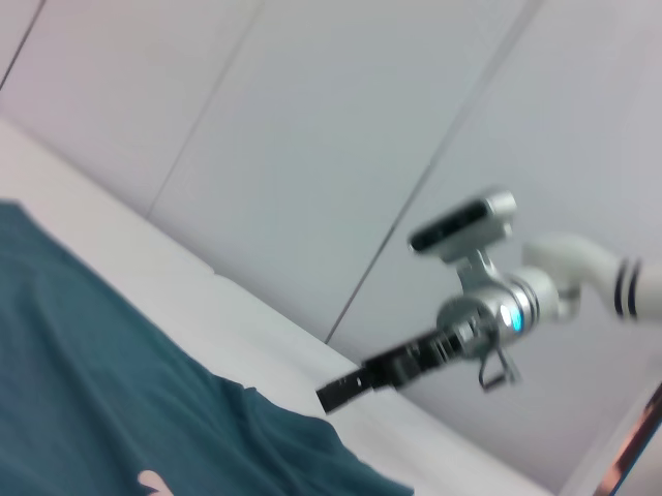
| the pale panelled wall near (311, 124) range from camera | 1.00 m |
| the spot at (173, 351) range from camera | 0.62 m |
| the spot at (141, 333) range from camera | 0.62 m |
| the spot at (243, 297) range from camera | 0.96 m |
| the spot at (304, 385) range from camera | 0.74 m |
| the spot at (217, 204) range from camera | 1.05 m |
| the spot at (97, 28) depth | 1.13 m |
